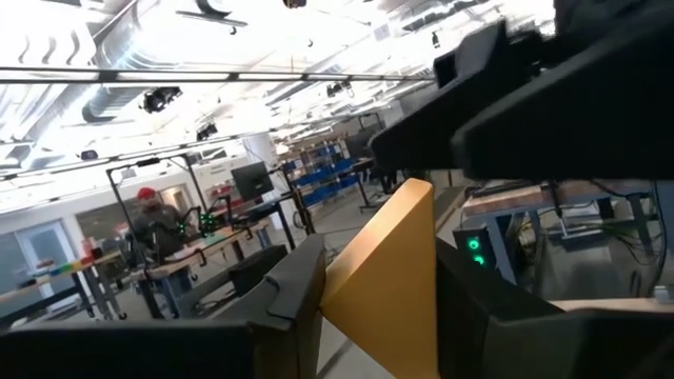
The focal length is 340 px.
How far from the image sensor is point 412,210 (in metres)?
0.09

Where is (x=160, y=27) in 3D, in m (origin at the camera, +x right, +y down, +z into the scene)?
(-1.319, -1.217, 2.492)

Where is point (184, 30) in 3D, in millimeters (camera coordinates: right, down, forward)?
(-1210, -1275, 2648)

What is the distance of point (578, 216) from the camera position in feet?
8.93

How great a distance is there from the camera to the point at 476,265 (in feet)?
0.26

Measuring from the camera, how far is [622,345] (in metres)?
0.04

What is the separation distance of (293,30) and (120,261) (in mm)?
3085

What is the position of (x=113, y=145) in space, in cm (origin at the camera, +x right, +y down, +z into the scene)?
(-308.2, -63.9, 460.7)

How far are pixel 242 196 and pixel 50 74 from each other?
2.00 meters

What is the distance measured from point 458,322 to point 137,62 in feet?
10.99

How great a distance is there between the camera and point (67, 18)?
2187mm

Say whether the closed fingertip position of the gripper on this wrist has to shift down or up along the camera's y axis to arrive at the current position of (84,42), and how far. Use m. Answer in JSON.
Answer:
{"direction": "up", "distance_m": 1.087}

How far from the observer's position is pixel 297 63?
4390mm

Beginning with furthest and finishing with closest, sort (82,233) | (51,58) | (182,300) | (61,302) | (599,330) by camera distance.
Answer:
1. (82,233)
2. (61,302)
3. (182,300)
4. (51,58)
5. (599,330)

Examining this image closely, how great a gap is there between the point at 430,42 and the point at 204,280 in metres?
4.65

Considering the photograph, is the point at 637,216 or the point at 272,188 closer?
the point at 637,216

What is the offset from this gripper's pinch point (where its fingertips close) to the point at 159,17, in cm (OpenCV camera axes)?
(-128.8, -126.6, 229.0)

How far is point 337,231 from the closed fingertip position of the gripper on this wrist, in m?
4.92

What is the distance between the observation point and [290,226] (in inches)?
180.97

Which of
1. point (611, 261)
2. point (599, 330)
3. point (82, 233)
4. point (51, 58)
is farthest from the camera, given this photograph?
point (82, 233)

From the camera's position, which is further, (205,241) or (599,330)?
(205,241)

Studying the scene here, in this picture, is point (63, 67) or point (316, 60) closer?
point (63, 67)

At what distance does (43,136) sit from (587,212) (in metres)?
5.63

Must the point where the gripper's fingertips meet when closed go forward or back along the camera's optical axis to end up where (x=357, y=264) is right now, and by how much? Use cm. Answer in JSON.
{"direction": "back", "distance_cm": 2.6}

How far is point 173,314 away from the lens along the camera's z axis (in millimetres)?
3314

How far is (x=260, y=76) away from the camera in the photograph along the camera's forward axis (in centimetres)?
392.1

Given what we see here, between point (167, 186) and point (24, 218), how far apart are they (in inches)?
64.30
